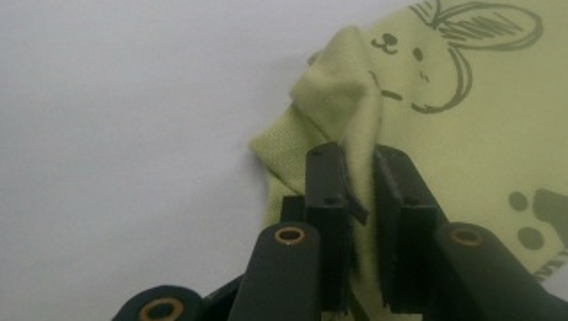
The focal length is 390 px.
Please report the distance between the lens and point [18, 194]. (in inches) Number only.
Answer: 5.3
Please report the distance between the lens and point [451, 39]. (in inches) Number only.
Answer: 6.8
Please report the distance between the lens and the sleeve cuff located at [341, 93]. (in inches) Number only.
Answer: 4.6
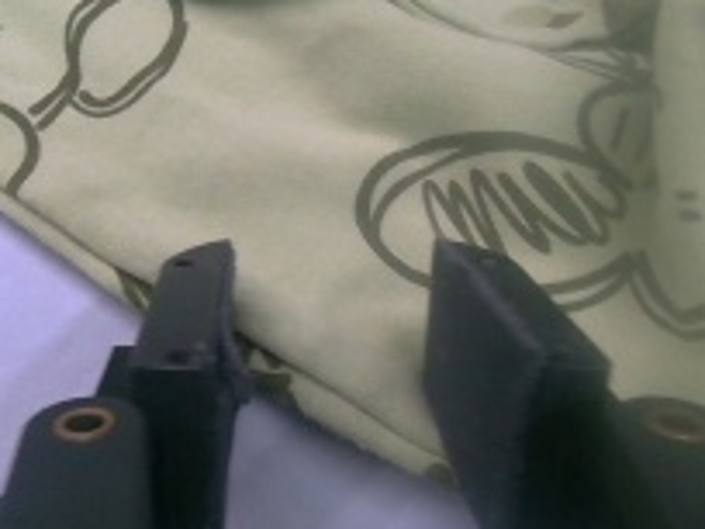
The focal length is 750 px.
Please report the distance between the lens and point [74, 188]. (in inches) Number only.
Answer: 4.0
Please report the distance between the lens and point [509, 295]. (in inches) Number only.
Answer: 3.3
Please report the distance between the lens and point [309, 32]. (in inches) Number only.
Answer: 4.7
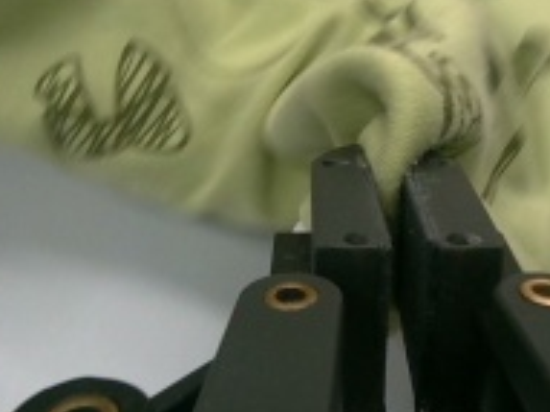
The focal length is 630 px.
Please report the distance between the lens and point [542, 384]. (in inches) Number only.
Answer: 2.4
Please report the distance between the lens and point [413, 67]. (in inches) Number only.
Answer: 4.5
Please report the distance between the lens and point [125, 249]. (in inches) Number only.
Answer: 8.2
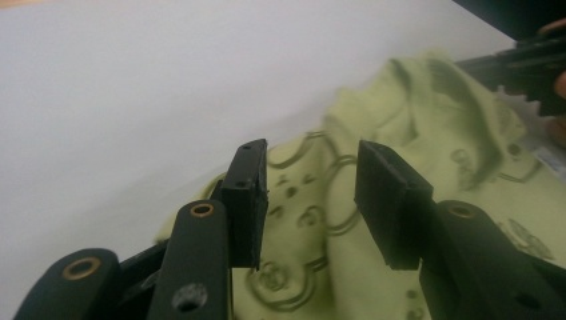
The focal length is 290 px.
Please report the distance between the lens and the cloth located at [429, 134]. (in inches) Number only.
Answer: 7.6
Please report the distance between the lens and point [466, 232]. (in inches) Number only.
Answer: 2.4
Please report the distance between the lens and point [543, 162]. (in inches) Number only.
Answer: 9.3
